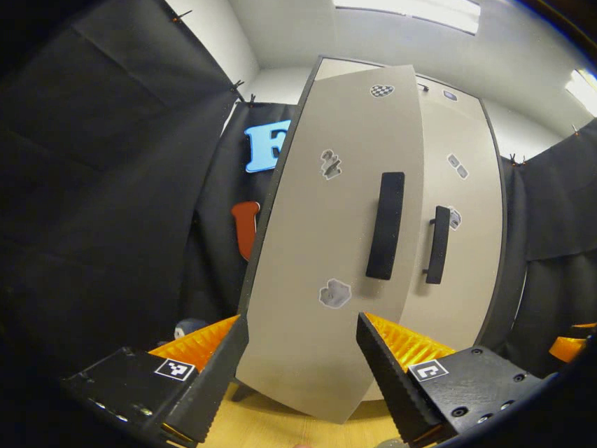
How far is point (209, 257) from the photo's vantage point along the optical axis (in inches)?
39.75

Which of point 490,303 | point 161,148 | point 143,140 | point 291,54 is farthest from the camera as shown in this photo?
point 291,54

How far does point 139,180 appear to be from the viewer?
0.663 m

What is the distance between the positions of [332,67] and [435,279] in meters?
0.605

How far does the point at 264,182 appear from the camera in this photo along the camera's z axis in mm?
1068

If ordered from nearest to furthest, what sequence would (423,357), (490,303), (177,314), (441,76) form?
(423,357) → (490,303) → (177,314) → (441,76)

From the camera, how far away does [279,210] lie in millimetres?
360

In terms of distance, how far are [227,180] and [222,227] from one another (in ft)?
0.887

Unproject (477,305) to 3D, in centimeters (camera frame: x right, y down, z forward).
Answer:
(35.5, 19.0, 31.7)

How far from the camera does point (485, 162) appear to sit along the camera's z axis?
0.367m

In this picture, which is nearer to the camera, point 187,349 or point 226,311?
point 187,349

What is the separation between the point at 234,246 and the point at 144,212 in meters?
0.454

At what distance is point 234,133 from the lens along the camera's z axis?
114.4 centimetres

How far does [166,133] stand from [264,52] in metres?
1.848

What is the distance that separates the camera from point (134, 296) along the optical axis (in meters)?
0.662

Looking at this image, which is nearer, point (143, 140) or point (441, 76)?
point (143, 140)

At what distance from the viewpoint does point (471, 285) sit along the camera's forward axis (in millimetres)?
323

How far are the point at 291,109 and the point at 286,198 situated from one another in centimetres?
104.9

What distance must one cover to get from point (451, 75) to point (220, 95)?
2.051m

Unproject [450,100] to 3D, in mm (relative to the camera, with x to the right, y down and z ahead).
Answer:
(406, -380, 417)

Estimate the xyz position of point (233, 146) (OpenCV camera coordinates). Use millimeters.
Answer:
(-354, -467, 1118)

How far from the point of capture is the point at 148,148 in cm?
66.7

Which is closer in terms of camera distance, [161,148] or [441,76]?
[161,148]
